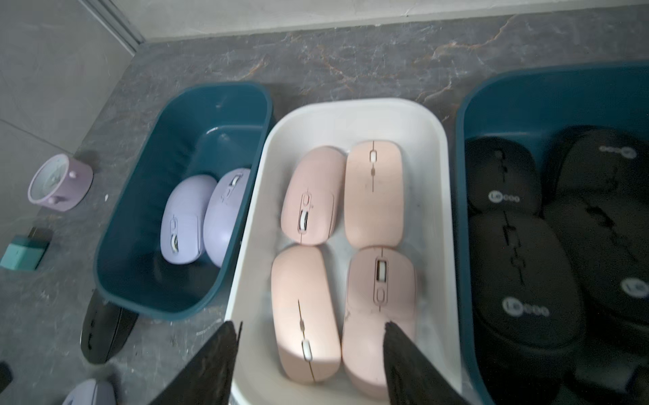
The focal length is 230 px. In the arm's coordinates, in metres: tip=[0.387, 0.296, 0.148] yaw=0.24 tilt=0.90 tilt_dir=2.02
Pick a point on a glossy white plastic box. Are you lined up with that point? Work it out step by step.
Glossy white plastic box: at (351, 115)
Going straight down, the gripper lands at: (345, 321)
Gap right in the image ~ 0.019 m
Gap up in the image ~ 0.165 m
Image right, in the arm's axes = (cos(yaw), sin(yaw)) = (cos(0.24), sin(0.24)) = (0.971, 0.238)
Image up, in the arm's axes = (-sin(yaw), cos(yaw)) = (-0.238, 0.971)
Move = gap right * image right + gap up * image up = 0.019 * (0.971, 0.238) + 0.165 * (-0.238, 0.971) = (-0.021, 0.165) m
Goal = tip + move = (0.387, 0.296) + (-0.021, 0.165) = (0.366, 0.461) m
Length of the move = sqrt((-0.021)**2 + 0.165**2) = 0.166 m
Lined up (within 0.02 m)? 0.166 >= 0.02, so no
